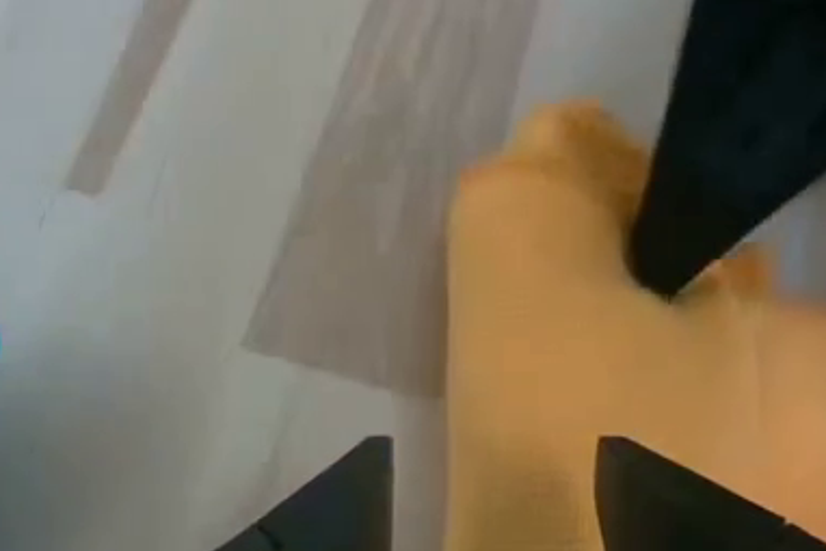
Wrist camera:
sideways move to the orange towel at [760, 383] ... Right by 2.9in.
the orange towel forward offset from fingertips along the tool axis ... 2.5in.
